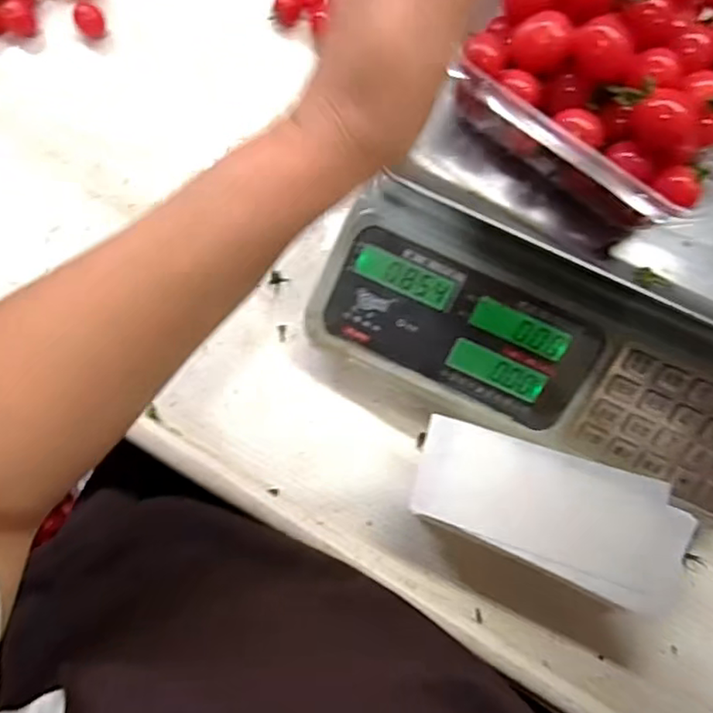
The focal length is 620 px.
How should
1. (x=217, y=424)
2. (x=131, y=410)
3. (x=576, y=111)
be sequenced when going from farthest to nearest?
(x=217, y=424), (x=576, y=111), (x=131, y=410)

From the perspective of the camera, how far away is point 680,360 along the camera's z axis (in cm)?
40.3

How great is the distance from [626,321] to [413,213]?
0.152 m

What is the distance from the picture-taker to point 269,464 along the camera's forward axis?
0.448 m

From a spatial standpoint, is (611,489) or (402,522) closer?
(611,489)

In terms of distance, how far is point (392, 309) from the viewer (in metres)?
0.420

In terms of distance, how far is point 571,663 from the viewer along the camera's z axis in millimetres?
447

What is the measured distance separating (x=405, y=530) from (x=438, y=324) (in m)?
0.151

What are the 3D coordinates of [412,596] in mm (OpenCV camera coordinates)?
(36, 157, 421)

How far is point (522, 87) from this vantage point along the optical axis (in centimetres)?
33.3

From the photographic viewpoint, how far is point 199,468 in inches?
16.61

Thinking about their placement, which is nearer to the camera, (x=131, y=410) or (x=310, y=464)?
(x=131, y=410)

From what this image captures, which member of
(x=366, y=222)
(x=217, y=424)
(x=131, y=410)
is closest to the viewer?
(x=131, y=410)

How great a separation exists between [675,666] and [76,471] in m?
0.422

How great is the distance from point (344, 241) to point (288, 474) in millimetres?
172

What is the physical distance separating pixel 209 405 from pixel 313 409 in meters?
0.077

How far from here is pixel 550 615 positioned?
0.454m

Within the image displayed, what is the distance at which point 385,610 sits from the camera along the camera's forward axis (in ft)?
1.199

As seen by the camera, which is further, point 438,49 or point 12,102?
point 12,102

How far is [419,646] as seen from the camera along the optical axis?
13.12 inches

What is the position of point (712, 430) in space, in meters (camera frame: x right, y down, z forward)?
(0.230, 0.047, 0.416)

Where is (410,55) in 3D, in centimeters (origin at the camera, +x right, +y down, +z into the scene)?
(2.0, -11.2, 22.2)

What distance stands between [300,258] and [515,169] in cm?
18.0
